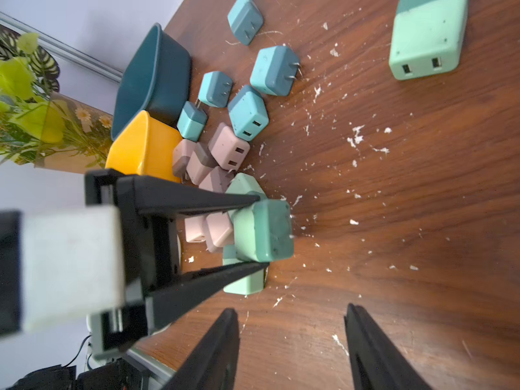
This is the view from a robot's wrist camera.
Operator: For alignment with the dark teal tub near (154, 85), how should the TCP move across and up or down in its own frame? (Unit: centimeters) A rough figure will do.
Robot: left by 23 cm, up by 8 cm
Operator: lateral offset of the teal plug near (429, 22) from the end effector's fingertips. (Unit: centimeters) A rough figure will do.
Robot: right by 9 cm
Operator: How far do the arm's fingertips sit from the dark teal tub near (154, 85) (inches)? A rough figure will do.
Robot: 17 in
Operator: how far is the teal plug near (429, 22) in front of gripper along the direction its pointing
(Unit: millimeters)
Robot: 114 mm
